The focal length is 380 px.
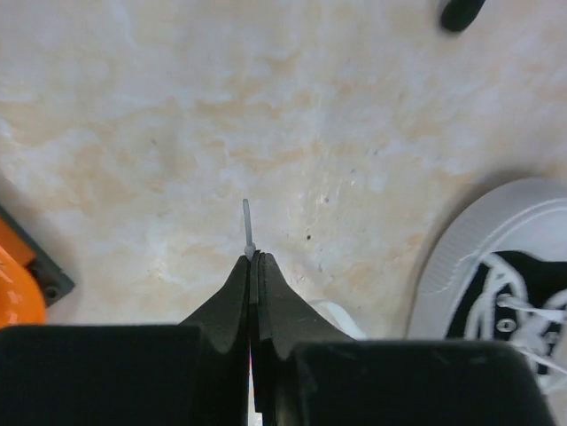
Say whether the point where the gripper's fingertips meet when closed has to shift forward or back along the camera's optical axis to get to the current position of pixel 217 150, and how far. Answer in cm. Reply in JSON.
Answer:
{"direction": "forward", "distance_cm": 8.7}

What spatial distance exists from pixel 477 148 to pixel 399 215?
2.76 inches

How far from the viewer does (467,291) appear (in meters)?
0.261

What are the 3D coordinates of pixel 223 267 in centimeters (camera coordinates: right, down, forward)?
(-4.1, 3.7, 25.9)

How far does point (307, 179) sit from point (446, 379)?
0.736 ft

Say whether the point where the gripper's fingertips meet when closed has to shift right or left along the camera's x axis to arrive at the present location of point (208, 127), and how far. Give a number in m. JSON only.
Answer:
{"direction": "left", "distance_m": 0.035}

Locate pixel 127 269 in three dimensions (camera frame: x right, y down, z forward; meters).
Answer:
(-0.103, 0.037, 0.244)

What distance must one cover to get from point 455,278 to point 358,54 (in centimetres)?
15.9

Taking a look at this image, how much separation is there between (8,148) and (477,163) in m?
0.303

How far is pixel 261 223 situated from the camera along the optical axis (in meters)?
0.256

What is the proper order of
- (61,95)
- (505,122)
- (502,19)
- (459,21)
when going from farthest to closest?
(505,122) → (502,19) → (459,21) → (61,95)

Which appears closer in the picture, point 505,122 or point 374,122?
point 374,122

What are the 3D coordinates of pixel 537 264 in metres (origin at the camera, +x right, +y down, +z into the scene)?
(0.165, 0.034, 0.260)

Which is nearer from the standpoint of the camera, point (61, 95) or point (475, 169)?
point (61, 95)

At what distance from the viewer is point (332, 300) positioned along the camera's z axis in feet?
0.934

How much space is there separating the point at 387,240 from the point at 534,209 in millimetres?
91

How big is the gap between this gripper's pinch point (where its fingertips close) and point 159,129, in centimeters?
12.1

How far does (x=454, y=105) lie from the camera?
10.30 inches

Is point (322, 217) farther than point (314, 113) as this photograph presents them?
Yes

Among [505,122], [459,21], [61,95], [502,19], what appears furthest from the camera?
[505,122]

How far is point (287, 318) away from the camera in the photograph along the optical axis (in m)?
0.086

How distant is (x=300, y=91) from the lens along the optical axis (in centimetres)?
23.7

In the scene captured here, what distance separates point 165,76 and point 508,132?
0.766ft

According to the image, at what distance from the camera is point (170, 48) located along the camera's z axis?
0.214 m

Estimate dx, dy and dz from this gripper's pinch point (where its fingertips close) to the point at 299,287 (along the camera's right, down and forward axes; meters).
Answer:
(0.022, 0.034, 0.127)

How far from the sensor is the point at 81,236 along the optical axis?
232 millimetres

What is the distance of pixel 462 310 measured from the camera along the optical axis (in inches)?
10.34
